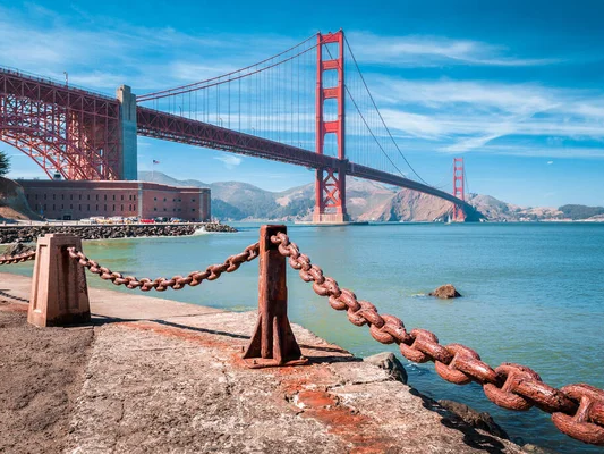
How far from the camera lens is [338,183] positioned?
68470 millimetres

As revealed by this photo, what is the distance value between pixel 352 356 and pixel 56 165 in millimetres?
59769

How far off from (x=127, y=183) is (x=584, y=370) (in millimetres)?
52635

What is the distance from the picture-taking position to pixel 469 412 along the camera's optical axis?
3.86 metres

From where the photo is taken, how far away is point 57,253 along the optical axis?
420 centimetres

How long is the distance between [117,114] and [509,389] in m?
56.3

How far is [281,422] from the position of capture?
7.26 ft

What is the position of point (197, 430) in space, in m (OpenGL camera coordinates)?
(-0.45, -0.88, -2.16)

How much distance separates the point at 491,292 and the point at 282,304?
1237 cm

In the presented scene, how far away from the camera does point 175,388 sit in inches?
106

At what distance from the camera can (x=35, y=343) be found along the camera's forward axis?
3.65 meters

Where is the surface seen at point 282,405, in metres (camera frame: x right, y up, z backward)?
(-0.09, -0.86, -2.41)

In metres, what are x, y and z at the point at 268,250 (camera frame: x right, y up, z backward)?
(-0.21, -0.14, -3.06)

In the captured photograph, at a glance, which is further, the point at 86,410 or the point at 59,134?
the point at 59,134

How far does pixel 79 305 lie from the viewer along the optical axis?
4399mm

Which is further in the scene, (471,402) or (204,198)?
(204,198)

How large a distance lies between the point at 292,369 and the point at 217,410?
2.35 feet

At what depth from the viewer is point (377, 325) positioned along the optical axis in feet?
7.08

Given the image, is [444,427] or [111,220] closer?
[444,427]

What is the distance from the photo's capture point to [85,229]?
3786 cm

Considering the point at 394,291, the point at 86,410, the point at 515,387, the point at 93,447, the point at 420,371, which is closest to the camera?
the point at 515,387

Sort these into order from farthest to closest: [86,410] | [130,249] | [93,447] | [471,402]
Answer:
1. [130,249]
2. [471,402]
3. [86,410]
4. [93,447]

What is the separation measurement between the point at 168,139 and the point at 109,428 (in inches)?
2187
